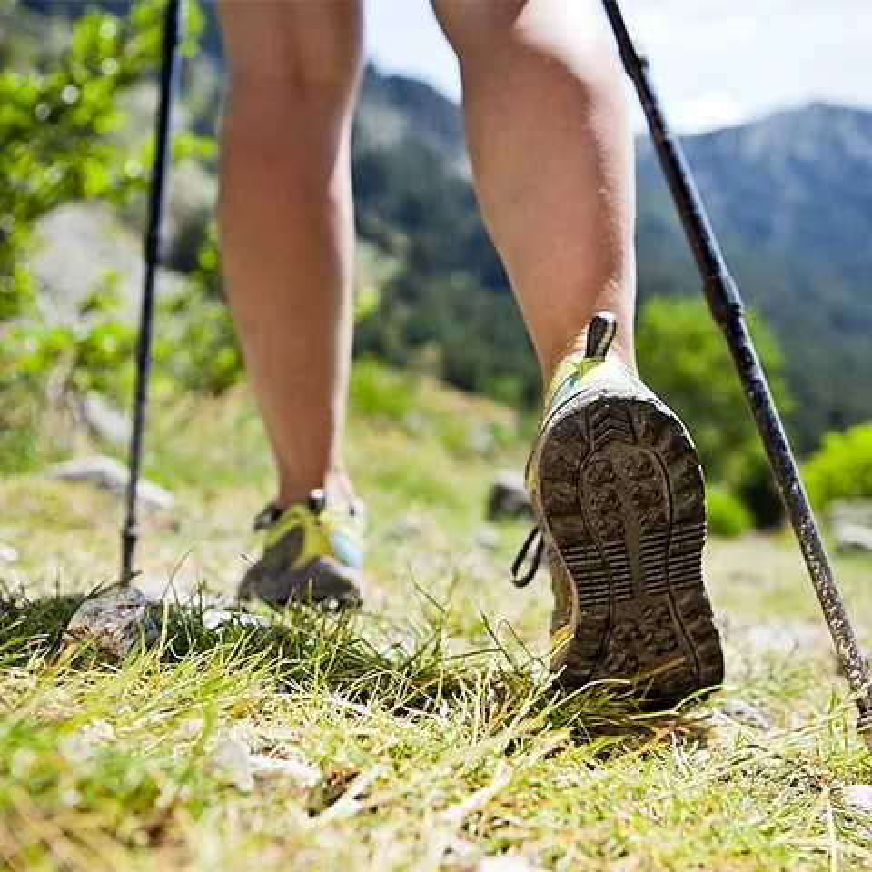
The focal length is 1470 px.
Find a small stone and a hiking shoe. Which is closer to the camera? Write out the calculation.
Small stone: pixel (113, 480), depth ≈ 214.4 cm
Hiking shoe: pixel (622, 531), depth ≈ 107.8 cm
Depths: 107.8 < 214.4
Closer: hiking shoe
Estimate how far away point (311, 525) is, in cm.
131.0
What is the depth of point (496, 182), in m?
1.186
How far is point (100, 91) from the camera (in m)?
2.637
